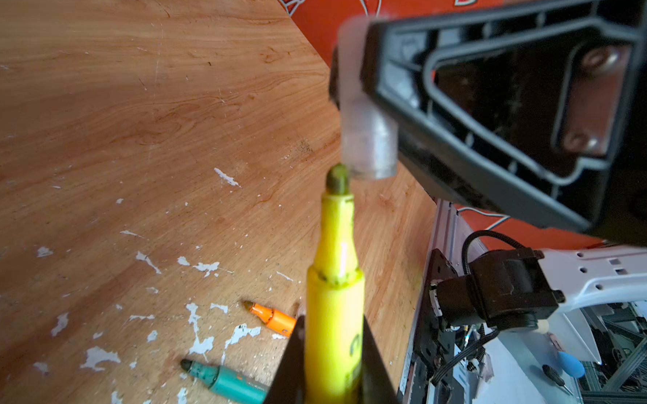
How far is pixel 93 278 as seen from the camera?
17.1 centimetres

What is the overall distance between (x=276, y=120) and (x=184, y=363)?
0.913ft

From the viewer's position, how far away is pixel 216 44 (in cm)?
34.0

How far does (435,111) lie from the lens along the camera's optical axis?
60mm

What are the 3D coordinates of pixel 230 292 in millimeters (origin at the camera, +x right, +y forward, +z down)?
(-82, 221, 73)

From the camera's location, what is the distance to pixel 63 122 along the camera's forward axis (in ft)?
0.639

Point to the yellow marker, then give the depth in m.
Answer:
(334,280), 0.059 m

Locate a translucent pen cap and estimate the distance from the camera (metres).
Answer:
[367,145], 0.061 metres

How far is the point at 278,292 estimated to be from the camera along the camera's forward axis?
9.77 inches

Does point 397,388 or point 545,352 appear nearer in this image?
point 397,388

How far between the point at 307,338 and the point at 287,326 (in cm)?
18.0

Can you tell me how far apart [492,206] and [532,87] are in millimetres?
38

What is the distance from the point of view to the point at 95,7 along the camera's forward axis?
250 millimetres

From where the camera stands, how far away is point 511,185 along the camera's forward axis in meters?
0.066

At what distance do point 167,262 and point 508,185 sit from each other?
0.227 meters

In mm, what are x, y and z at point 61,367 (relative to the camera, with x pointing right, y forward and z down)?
(-152, 149, 89)

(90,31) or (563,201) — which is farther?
(90,31)

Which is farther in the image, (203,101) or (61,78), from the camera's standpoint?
(203,101)

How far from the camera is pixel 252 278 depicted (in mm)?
238
